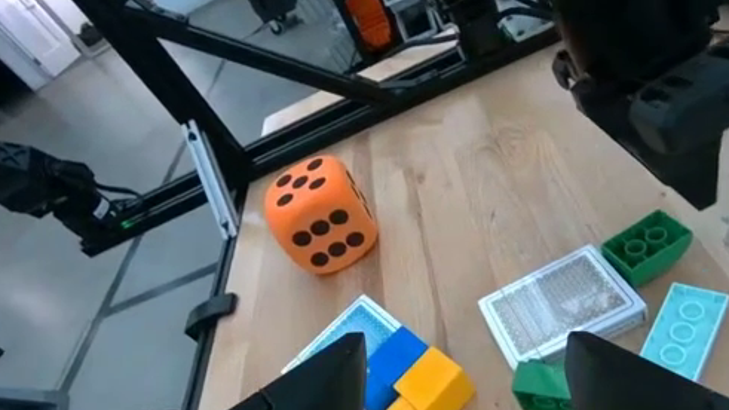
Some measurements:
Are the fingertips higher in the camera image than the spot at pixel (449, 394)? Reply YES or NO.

YES

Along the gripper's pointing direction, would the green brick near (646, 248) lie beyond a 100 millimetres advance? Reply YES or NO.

YES

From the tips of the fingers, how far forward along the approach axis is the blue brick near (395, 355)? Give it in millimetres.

189

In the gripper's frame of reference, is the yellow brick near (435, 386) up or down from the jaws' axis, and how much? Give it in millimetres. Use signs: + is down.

118

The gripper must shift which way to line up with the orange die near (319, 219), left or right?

left

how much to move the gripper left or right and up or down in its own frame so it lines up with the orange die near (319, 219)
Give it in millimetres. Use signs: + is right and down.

[-97, 50]

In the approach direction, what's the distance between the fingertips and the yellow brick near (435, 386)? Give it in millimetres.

158

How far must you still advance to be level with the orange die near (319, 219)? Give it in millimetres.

308

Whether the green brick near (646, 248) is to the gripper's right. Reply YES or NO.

YES

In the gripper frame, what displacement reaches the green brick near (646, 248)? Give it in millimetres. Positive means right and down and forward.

[142, 45, 209]

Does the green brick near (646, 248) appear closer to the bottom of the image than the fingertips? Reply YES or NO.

NO

